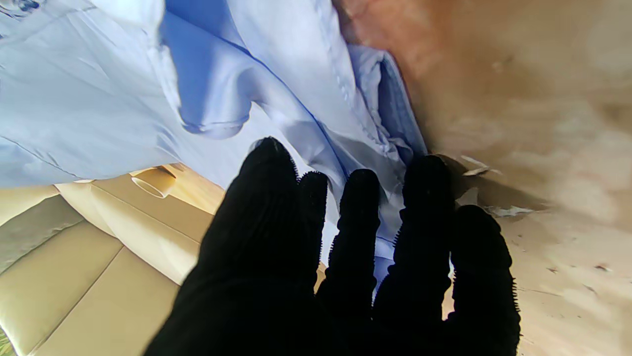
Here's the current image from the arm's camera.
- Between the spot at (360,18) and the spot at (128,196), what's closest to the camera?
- the spot at (360,18)
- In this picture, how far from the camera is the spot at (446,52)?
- 77 mm
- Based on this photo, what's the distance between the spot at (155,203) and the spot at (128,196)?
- 81 mm
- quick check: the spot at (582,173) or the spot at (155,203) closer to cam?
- the spot at (582,173)
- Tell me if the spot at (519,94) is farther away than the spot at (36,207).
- no
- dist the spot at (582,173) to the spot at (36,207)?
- 972 mm
